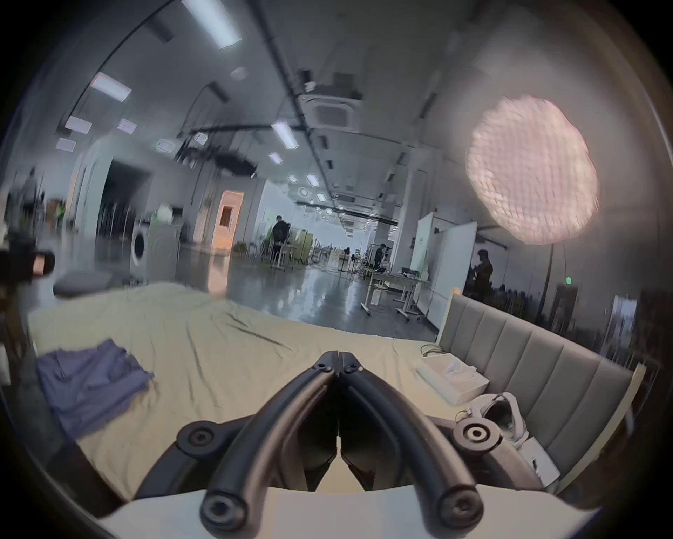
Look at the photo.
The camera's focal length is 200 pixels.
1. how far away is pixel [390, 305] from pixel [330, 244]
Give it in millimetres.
3952 millimetres
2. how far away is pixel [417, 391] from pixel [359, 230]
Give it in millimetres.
7158 millimetres
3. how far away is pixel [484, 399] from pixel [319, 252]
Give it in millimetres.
6849 millimetres
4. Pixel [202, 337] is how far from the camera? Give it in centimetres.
67.8 centimetres
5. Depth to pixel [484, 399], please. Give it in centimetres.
45.6 centimetres
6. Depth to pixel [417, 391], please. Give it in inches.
24.6 inches
